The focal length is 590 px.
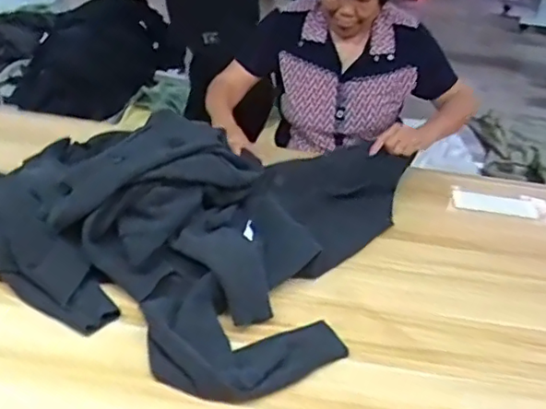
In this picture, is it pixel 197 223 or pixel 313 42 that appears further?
pixel 313 42

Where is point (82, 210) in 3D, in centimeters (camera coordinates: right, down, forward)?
(-31.8, 1.0, 99.7)

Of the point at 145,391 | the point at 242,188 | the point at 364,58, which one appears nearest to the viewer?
the point at 145,391

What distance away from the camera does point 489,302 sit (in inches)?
42.75

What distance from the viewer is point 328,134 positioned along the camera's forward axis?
1509mm

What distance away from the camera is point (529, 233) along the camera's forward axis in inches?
50.26

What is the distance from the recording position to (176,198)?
3.443ft

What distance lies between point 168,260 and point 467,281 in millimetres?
574

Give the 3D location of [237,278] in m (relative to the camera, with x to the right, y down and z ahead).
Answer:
(-0.062, 0.129, 1.034)

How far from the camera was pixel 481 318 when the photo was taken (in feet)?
3.464

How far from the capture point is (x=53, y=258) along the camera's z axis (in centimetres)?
99.7

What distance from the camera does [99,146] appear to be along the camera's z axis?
52.64 inches

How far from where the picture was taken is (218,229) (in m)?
1.098

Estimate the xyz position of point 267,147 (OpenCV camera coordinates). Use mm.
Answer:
(-16, -155, 1610)

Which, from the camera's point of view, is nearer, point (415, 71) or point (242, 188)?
point (242, 188)

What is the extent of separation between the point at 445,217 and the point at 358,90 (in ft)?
1.274

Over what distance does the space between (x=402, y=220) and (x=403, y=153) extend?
15.9 cm

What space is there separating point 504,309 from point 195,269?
567mm

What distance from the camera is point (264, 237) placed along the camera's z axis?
1114 millimetres

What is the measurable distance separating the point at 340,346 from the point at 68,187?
1.737 ft

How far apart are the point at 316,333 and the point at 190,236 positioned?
284 millimetres

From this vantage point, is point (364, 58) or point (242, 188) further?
point (364, 58)

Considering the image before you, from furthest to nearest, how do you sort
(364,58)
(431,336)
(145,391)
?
(364,58), (431,336), (145,391)
